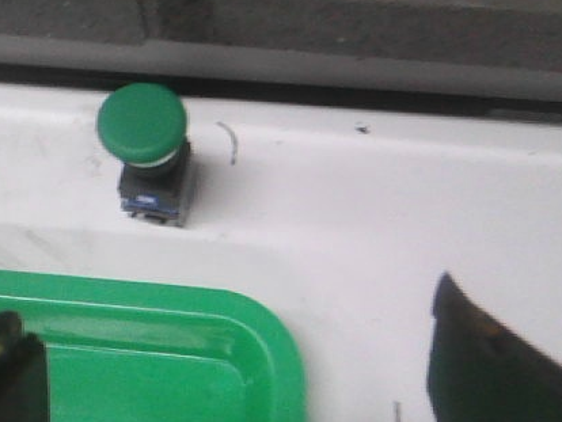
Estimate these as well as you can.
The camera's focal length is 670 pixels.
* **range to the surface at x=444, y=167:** 356mm.
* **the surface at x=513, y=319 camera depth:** 324mm.
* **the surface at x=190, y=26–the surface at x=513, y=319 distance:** 200mm.
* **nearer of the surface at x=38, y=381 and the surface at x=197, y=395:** The surface at x=38, y=381.
